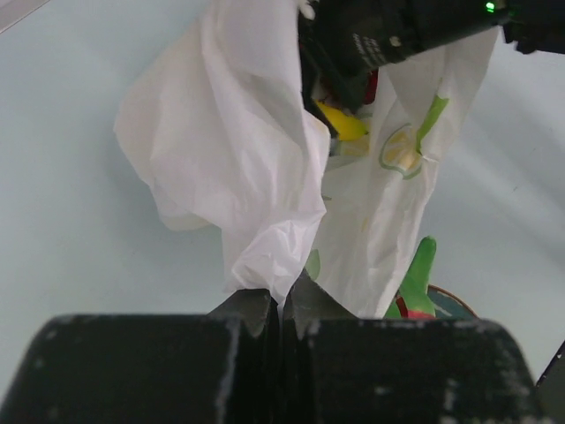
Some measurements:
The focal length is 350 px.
[request] At what distance from the camera does the yellow fruit at column 342, row 123 appear (centimetres)?
[reply] 27.2 cm
[request] How far do you reckon the yellow fruit at column 342, row 123 is from point column 387, row 282 (centimetres)?
[reply] 12.7 cm
[request] Any idea how far point column 383, row 190 is from point column 331, row 109 (centimetres)?
[reply] 7.2 cm
[request] What's the distance to point column 367, row 290 from the camera position (centimetres)?
[reply] 23.3 cm
[request] how much further back is point column 546, row 241 compared to point column 331, row 109
Measure in centimetres.
[reply] 16.5 cm
[request] how far past point column 383, row 190 is point column 523, row 288, depth-wise
Measure in centimetres.
[reply] 15.9 cm
[request] Say the depth of point column 334, row 100. Measure in centimetres.
[reply] 26.2 cm
[request] Guess how far point column 387, row 282 is from the lens. Measure in centimetres.
[reply] 22.8 cm
